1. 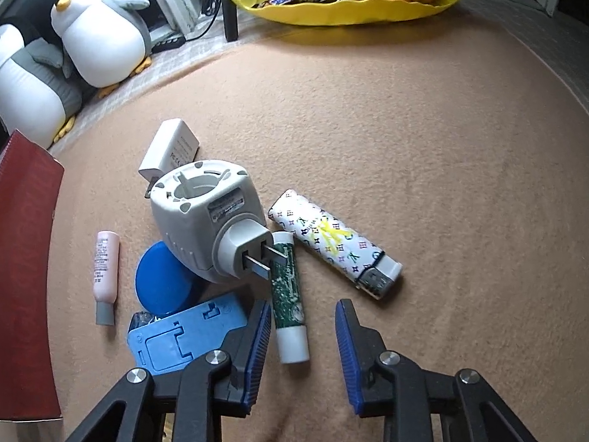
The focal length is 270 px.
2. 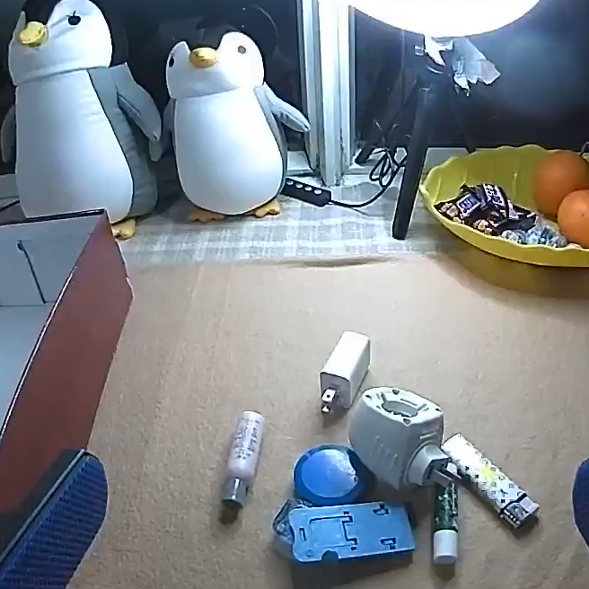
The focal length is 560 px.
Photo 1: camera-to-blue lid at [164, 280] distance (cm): 15.2
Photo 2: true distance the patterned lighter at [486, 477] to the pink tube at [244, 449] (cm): 16.8
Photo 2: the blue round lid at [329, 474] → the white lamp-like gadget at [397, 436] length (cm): 5.8
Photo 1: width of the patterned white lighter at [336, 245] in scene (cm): 2.3
